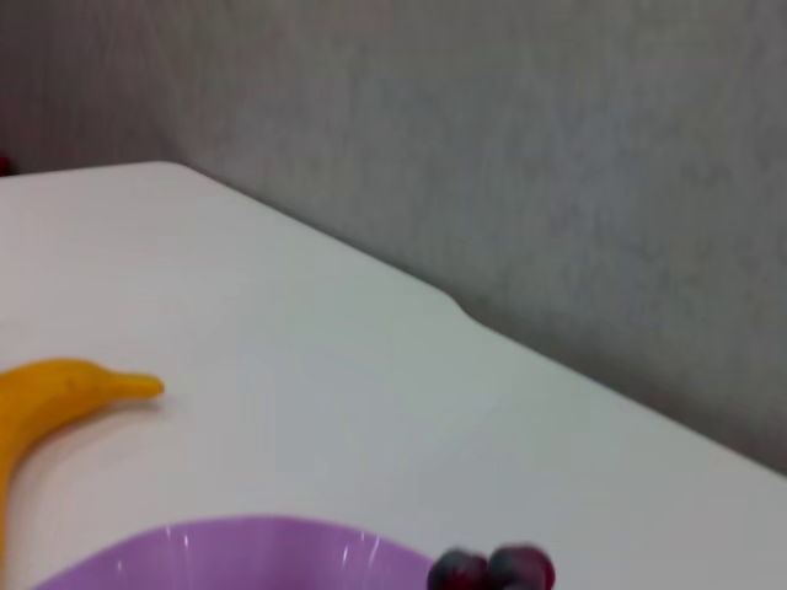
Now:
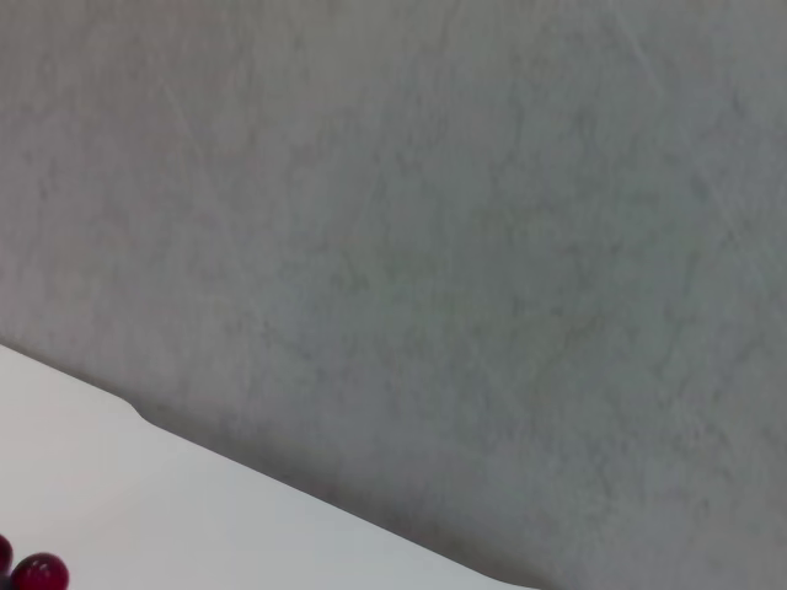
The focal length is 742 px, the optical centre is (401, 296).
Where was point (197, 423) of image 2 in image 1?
[520, 320]
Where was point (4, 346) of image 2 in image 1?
[327, 234]
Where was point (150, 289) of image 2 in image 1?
[467, 181]
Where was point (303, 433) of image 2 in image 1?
[640, 339]
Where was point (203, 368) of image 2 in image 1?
[526, 264]
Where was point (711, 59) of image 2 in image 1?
out of view
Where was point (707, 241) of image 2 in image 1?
out of view
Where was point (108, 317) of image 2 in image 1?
[425, 209]
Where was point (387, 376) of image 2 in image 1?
[753, 285]
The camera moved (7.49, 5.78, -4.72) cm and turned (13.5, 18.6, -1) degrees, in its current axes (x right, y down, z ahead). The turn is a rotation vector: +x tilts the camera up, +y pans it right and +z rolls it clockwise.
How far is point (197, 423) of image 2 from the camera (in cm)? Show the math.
Same point in image 1: (520, 320)
Lens distortion: small
Corrected for the turn = (520, 320) rotated by (-13.5, -18.6, 1) degrees = (274, 501)
Shift in y = 501 - 423 = 78 px
Pixels from centre = 501 - 296 = 205 px
Depth = (focal length * move down - pixels from centre * move ahead) / shift = (742 * 5.78 - 205 * (-4.72)) / 78 = (4288.76 - (-967.6)) / 78 = 5256.36 / 78 = 67.4 cm
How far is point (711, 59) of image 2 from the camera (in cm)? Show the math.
Same point in image 1: out of view, so can't triangulate
Depth by eye ~ 50.0 cm
